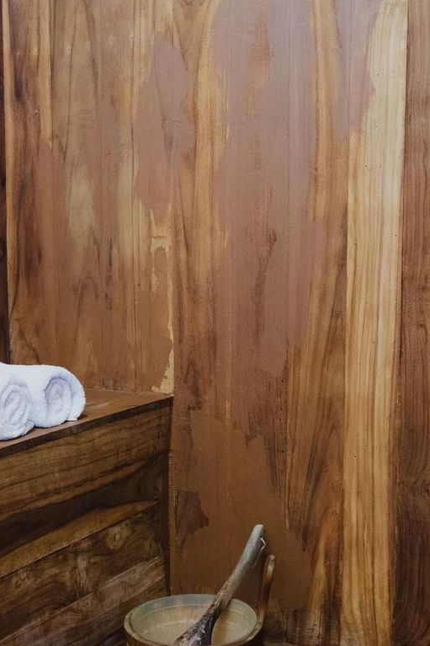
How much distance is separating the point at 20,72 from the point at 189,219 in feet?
1.79

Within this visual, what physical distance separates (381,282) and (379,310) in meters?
0.06

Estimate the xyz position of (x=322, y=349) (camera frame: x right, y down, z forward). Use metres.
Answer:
(0.22, 0.06, 2.03)

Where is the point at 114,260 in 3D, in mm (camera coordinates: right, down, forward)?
(-225, -138, 2211)

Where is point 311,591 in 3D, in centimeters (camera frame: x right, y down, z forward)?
(21, 58, 207)

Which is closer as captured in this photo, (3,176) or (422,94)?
(422,94)

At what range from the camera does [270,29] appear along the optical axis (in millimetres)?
2037

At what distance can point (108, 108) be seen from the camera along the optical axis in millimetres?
2204

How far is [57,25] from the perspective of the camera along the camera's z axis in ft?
7.36

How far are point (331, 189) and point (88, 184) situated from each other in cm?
57

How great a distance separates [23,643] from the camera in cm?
172

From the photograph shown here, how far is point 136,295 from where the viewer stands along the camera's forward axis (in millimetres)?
2197

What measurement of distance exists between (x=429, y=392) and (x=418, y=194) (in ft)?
1.27

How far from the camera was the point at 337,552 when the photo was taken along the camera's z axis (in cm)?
204

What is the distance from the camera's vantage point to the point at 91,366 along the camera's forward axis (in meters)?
2.26

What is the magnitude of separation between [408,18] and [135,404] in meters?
0.93

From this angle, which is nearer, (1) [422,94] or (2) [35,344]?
(1) [422,94]

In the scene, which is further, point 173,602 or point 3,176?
point 3,176

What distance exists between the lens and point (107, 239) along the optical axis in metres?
2.22

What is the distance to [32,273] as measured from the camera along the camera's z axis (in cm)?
231

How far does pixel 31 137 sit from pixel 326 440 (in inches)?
38.2
